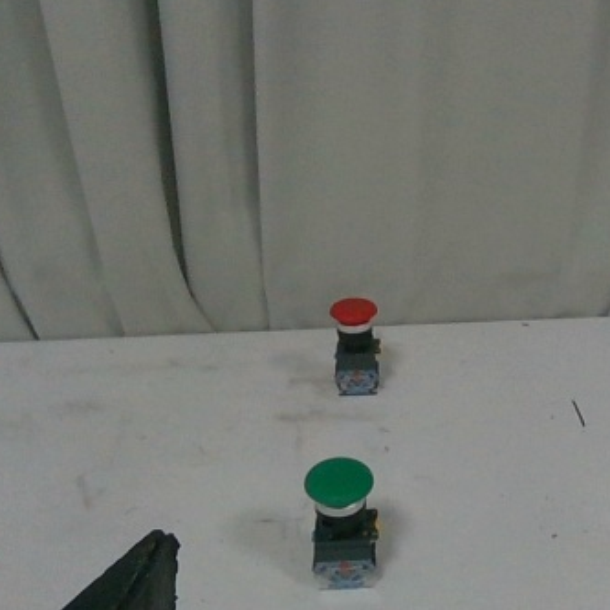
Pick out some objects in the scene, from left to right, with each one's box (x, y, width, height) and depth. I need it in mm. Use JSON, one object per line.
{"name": "green push button", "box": [304, 458, 70, 51], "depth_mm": 403}
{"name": "red push button", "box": [330, 297, 47, 31], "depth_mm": 581}

